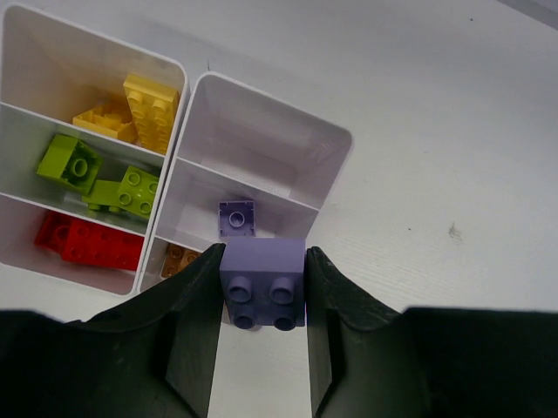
**Question:** For the lilac brick at (262, 269), is its width over 70 millimeters? Yes or no?
**Answer:** No

